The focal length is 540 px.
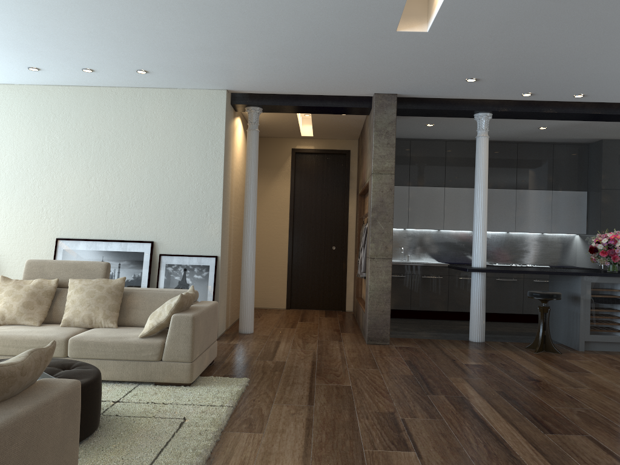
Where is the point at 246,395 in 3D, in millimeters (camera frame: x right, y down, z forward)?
(-487, 1251, 4131)

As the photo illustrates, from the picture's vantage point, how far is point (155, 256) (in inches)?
255

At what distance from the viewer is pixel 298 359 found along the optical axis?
5.44m

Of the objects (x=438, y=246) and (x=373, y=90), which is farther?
(x=438, y=246)

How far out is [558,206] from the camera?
9.01 metres

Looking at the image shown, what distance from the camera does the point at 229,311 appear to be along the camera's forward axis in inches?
284

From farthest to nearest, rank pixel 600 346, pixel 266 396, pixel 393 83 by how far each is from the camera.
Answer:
pixel 600 346 > pixel 393 83 > pixel 266 396

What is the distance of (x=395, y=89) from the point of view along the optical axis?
6.27 metres

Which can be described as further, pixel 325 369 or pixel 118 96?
pixel 118 96

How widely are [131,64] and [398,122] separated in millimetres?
3934

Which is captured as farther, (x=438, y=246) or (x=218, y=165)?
(x=438, y=246)

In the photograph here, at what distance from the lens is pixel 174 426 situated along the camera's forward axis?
3.34 m

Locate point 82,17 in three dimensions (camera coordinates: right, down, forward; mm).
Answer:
(-1887, -1787, 4458)

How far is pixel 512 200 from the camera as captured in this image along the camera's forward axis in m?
9.04

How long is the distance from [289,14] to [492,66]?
226cm

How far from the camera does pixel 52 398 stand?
6.63ft

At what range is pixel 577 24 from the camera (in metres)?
4.28

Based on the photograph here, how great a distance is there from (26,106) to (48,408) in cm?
564

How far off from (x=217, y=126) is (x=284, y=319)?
3183 mm

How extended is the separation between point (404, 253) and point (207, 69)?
506 centimetres

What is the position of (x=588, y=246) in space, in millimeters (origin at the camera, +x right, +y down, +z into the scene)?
(4643, 227, 8960)

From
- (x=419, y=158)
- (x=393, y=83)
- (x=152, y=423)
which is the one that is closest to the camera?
(x=152, y=423)

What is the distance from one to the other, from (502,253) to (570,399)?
17.5ft
